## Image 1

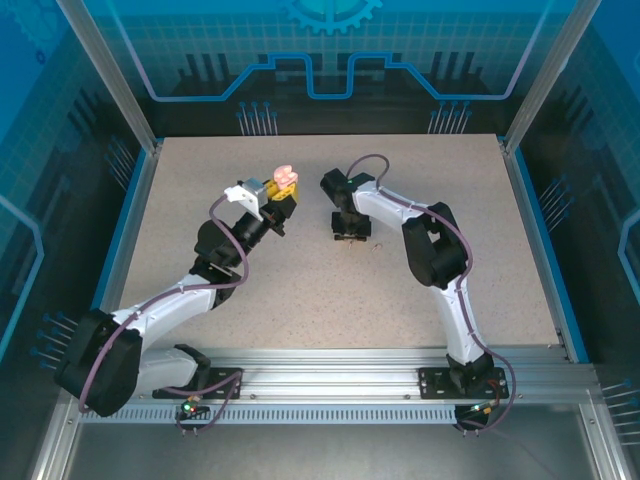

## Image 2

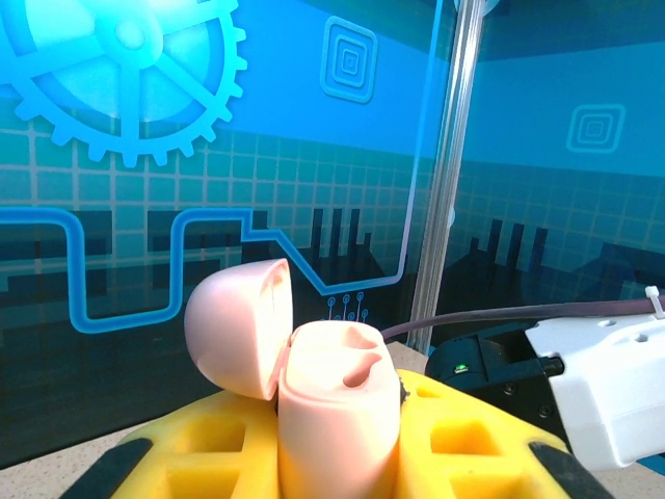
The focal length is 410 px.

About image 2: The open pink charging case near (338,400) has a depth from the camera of 5.9 centimetres.
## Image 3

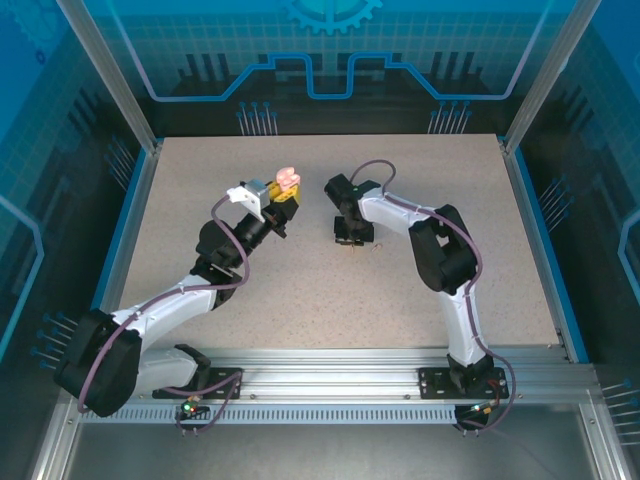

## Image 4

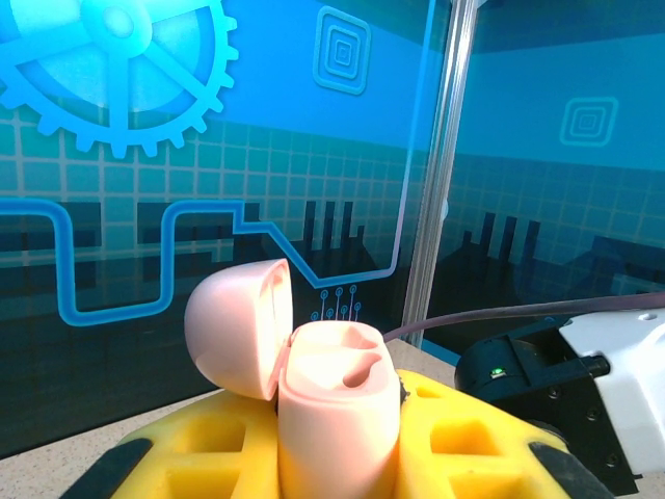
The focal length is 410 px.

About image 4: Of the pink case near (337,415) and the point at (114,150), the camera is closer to the pink case near (337,415).
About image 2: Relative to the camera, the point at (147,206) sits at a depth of 49.9 centimetres.
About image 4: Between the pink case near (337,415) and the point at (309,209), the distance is 62.4 centimetres.
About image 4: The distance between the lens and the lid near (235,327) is 6.5 centimetres.
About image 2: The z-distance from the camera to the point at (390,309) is 86.3 centimetres.
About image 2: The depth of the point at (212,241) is 56.6 centimetres.
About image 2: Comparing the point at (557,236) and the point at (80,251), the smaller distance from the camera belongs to the point at (80,251).
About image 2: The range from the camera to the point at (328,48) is 62.1 centimetres.
